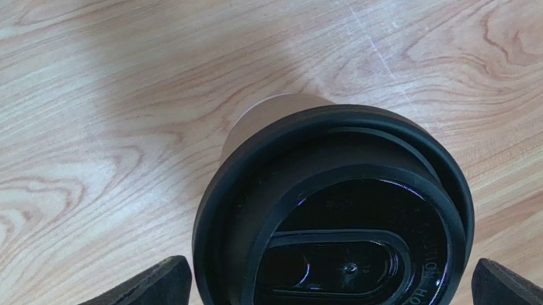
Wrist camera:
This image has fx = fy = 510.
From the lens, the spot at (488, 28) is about 232 mm away.
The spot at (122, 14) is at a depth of 210 mm.
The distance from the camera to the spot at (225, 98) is 227 mm.
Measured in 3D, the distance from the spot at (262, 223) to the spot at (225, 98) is 119 mm.
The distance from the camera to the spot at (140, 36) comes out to 214 mm.
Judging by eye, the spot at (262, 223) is 115 mm from the camera.
